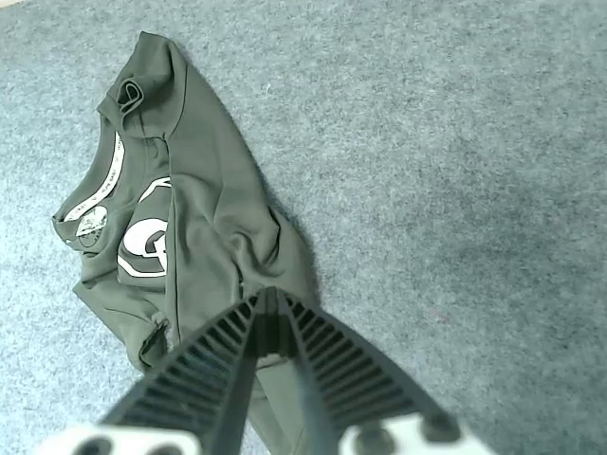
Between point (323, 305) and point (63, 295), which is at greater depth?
Checking point (323, 305) against point (63, 295), the farther from the camera turns out to be point (63, 295).
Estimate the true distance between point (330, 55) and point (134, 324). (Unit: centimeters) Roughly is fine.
Between point (330, 55) and point (134, 324), the distance is 26 centimeters.
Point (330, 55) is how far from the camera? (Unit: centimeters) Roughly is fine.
Along the camera's viewing axis, point (330, 55) is 36 centimeters out.
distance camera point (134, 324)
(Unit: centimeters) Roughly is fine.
Relative to the camera, point (134, 324) sits at a depth of 32 centimeters.
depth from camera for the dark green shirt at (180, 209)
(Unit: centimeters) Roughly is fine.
Relative to the camera, the dark green shirt at (180, 209) sits at a depth of 34 centimeters.
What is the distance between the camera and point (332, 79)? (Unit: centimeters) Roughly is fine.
Relative to the camera, point (332, 79) sits at a depth of 35 centimeters.
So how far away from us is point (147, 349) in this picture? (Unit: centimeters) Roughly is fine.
Measured from the camera, point (147, 349) is 31 centimeters away.
